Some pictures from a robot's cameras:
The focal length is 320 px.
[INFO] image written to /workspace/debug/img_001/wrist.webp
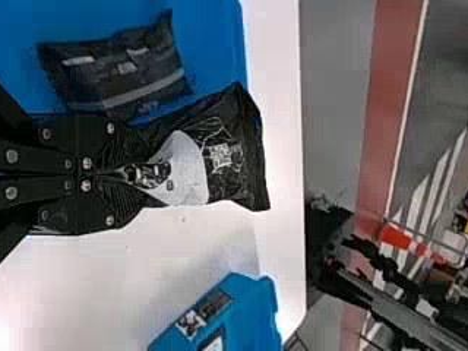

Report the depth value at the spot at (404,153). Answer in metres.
It's about 3.5 metres away.
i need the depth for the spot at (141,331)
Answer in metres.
0.5 metres from the camera.
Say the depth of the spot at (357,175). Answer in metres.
Around 2.8 metres.
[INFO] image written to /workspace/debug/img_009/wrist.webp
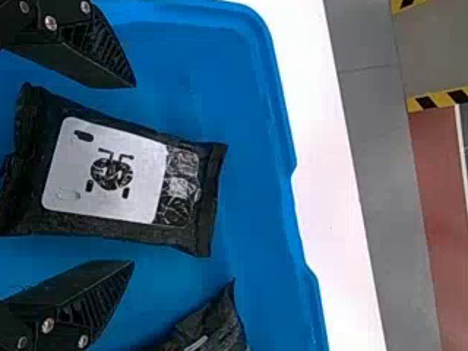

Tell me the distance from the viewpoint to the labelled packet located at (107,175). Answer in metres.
Its depth is about 0.2 metres.
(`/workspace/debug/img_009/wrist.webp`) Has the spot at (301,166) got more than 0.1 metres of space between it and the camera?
yep
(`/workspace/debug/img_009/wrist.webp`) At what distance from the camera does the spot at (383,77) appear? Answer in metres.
I'd estimate 1.9 metres.
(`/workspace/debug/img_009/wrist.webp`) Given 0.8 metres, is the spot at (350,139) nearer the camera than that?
nope
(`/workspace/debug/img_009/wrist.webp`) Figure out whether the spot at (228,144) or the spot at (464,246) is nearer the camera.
Going with the spot at (228,144).
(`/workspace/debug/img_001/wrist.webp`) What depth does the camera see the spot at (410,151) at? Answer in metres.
Its depth is about 3.7 metres.
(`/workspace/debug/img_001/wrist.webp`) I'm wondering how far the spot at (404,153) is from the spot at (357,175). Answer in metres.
The distance is about 1.2 metres.
